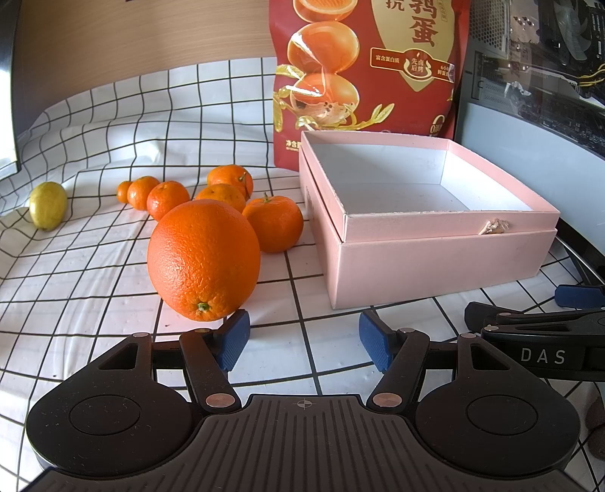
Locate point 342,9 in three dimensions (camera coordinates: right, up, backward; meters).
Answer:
(0.047, 0.283, -0.240)

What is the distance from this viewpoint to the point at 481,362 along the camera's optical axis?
0.075 meters

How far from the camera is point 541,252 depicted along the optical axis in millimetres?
178

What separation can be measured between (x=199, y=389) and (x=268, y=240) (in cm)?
15.6

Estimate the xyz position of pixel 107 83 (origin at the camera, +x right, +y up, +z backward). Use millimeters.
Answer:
(-308, 263, -307)

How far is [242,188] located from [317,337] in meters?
0.174

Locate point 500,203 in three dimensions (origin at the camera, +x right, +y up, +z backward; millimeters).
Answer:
(205, 48, -239)

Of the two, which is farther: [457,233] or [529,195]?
[529,195]

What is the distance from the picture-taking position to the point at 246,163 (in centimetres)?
37.5

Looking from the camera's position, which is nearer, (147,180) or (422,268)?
(422,268)

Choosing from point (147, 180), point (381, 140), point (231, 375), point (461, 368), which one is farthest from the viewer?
point (381, 140)

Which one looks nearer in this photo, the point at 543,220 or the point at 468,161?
the point at 543,220

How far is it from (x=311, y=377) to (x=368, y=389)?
3.1cm

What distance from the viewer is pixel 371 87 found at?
289 mm

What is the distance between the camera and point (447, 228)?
152 mm

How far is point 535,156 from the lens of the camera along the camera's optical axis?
23.2 cm

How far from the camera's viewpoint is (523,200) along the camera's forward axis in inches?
8.08

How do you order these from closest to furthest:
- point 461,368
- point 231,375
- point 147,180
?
point 461,368 → point 231,375 → point 147,180

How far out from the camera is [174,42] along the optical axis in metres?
0.303

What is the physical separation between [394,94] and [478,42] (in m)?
0.219

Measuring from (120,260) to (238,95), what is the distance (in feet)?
0.952

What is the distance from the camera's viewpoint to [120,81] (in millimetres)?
313

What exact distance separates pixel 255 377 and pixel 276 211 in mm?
123
